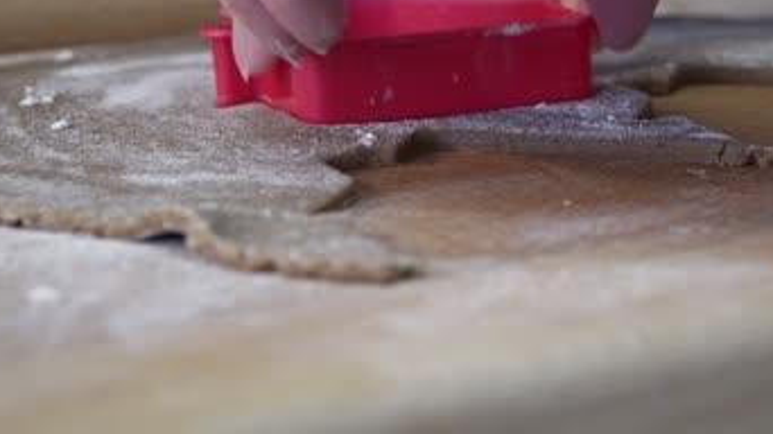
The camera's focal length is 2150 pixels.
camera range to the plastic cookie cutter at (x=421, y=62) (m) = 0.421
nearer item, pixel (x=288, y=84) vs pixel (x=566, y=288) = pixel (x=566, y=288)
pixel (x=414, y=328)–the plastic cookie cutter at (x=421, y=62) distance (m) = 0.112
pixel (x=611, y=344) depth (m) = 0.314
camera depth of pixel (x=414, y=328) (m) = 0.318
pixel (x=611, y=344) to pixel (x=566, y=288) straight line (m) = 0.019
